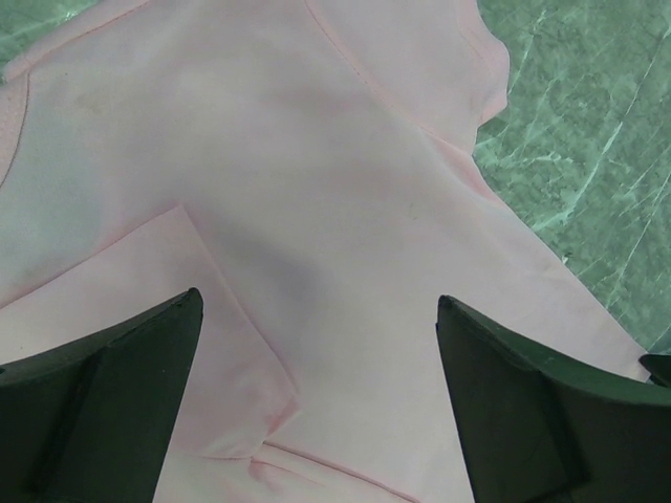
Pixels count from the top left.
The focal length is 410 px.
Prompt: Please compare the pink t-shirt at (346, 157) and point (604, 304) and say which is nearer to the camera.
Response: In this photo, of the pink t-shirt at (346, 157) and point (604, 304), the one closer to the camera is the pink t-shirt at (346, 157).

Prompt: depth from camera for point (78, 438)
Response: The range from the camera to point (78, 438) is 80 millimetres.

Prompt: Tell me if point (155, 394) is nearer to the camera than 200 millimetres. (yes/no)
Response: yes

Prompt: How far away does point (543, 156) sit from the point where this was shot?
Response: The camera is separated from point (543, 156) by 326 millimetres.

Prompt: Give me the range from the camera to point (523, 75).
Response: The z-distance from the camera to point (523, 75) is 300 millimetres.

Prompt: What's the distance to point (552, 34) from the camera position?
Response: Point (552, 34) lies at roughly 302 millimetres from the camera.

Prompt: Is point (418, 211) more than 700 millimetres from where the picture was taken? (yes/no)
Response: no

